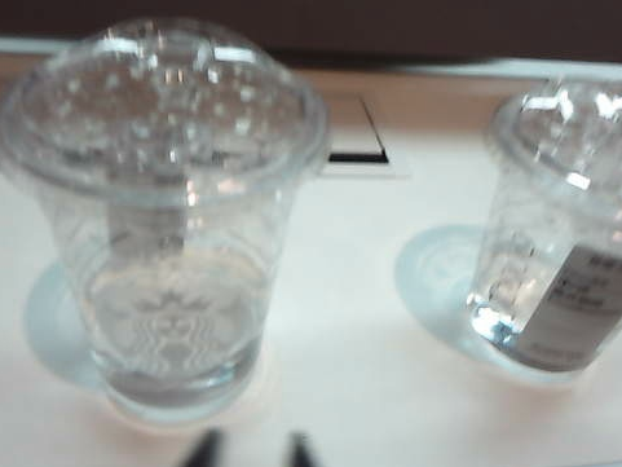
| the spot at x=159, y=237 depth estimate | 6.2 in |
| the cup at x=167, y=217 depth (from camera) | 6.0 in |
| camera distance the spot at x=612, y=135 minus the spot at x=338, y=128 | -7.9 in |
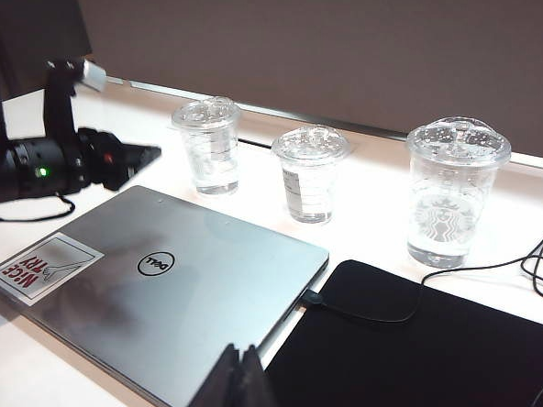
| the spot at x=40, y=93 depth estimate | 43.3 in |
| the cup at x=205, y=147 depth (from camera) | 22.4 in |
